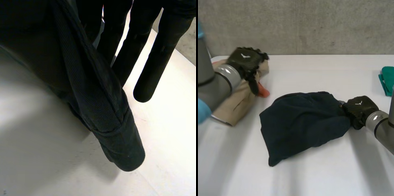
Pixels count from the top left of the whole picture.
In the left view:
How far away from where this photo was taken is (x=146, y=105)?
0.334 meters

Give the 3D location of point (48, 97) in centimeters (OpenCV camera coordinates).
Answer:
(-8.0, -0.1, 25.4)

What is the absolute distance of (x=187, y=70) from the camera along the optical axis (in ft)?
1.664

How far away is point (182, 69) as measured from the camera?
0.494 metres

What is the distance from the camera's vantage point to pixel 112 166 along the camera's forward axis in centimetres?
24.0

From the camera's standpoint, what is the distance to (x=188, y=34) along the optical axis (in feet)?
1.831

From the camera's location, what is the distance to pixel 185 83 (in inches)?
17.45

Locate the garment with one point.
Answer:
[99, 98]

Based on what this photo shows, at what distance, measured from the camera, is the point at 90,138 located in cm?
24.8

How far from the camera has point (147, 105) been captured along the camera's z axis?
13.21 inches
